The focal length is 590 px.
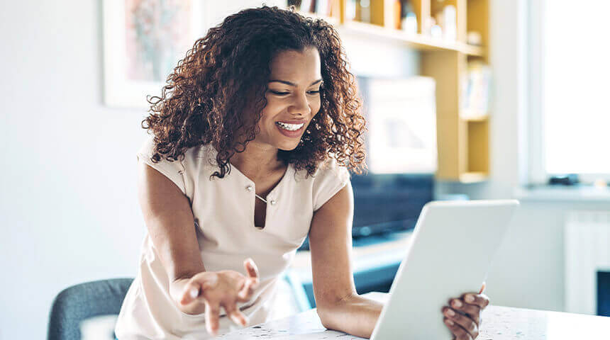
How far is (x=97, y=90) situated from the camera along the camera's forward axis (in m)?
2.09

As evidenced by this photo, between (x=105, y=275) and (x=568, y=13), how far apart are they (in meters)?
3.30

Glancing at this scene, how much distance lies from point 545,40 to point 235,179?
3.31 metres

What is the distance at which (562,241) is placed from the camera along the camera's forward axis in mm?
3654

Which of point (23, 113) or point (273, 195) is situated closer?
point (273, 195)

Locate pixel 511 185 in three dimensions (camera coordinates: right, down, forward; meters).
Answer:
(1.35, 0.10, 3.88)

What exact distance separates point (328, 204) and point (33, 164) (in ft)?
3.66

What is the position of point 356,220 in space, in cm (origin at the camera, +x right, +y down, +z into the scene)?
(26, 26, 305)

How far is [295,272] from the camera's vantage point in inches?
98.0

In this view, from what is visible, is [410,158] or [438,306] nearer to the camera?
[438,306]

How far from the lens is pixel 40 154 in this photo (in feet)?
6.35

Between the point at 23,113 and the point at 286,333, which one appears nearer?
the point at 286,333

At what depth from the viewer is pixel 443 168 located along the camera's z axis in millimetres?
3795

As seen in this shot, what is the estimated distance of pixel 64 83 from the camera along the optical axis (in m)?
1.99

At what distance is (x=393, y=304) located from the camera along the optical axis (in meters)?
0.83

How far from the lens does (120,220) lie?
85.5 inches

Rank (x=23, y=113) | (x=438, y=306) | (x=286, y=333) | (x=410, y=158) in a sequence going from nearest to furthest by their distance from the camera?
(x=438, y=306)
(x=286, y=333)
(x=23, y=113)
(x=410, y=158)

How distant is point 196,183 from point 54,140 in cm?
97

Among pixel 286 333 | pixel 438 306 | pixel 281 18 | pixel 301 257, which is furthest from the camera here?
pixel 301 257

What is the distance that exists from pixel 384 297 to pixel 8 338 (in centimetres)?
123

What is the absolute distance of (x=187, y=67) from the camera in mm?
1288

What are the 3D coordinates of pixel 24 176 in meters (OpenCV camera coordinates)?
(-0.90, 0.02, 1.90)

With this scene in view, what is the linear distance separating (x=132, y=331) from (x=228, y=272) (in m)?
0.50
